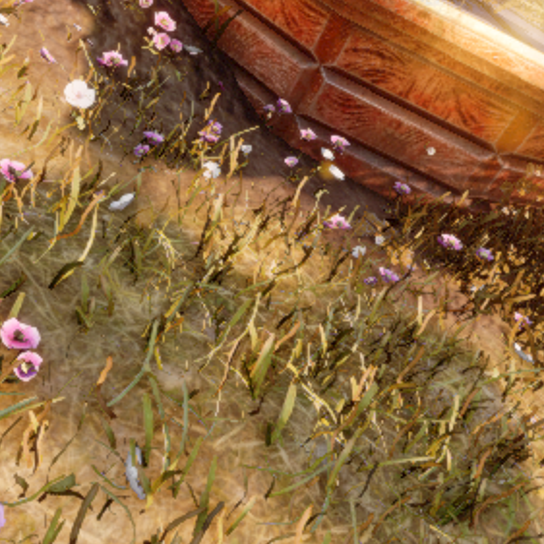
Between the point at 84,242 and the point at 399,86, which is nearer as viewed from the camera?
the point at 84,242

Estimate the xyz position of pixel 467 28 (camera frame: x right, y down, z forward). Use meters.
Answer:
(1.50, -1.90, 4.62)

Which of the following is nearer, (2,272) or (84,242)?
(2,272)

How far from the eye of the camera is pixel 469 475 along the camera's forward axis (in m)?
3.42

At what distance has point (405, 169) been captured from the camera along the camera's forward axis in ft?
19.4

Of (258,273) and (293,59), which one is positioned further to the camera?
(293,59)

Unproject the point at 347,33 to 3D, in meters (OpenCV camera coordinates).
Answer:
(0.65, -2.09, 5.17)

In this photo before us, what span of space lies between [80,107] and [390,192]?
2.99 m

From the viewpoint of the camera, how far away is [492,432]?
148 inches

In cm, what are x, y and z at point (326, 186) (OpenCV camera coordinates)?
(49, -81, 562)

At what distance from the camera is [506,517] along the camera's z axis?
10.8 ft

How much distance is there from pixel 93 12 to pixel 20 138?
1.98 m

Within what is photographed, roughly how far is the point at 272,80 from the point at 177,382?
3.60 meters

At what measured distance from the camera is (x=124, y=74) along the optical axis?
5182 mm

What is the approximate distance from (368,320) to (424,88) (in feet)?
7.70

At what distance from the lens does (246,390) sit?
113 inches

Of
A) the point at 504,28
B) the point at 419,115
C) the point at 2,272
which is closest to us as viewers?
the point at 2,272

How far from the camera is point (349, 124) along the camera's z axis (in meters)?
5.66

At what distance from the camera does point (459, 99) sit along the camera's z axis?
5364mm

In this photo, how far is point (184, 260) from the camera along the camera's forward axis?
3.80 metres

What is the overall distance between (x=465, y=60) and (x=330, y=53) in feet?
3.82

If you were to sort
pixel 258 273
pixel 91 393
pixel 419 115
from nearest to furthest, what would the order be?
pixel 91 393 → pixel 258 273 → pixel 419 115

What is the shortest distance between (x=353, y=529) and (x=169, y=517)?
0.71 metres
